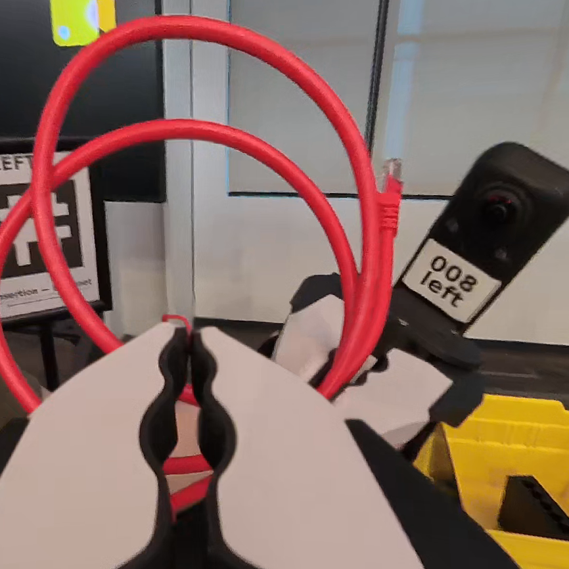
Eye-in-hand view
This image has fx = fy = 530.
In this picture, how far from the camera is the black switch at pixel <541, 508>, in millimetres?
469 millimetres
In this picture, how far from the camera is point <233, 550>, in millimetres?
67 millimetres
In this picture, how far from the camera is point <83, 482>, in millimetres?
74 millimetres
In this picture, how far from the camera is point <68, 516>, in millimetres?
69 millimetres
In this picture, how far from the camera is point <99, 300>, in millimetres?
947 millimetres
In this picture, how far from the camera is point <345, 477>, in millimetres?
83 millimetres
